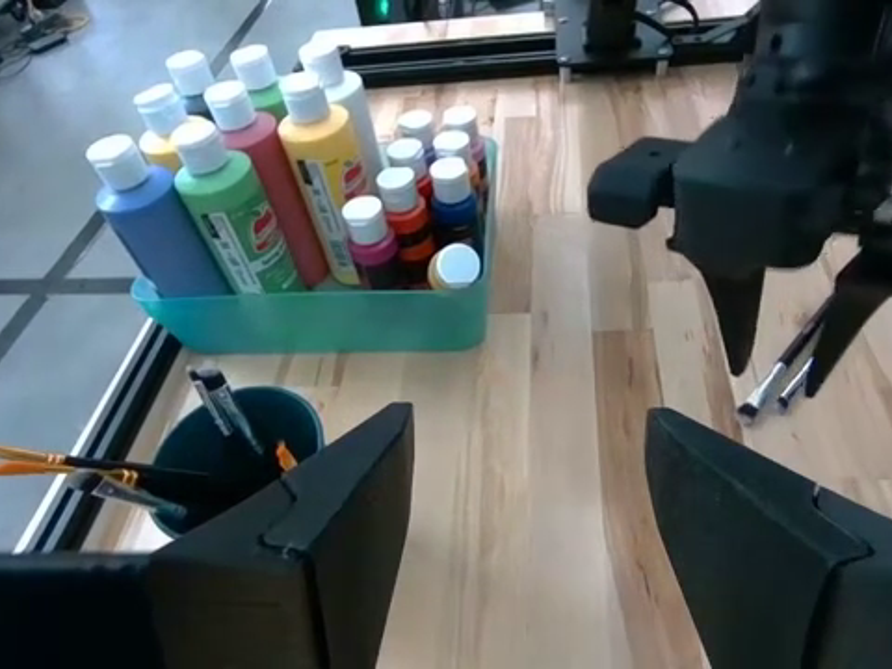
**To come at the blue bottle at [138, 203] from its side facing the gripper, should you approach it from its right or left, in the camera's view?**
Right.

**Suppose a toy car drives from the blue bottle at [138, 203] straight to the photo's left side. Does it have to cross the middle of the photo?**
No.

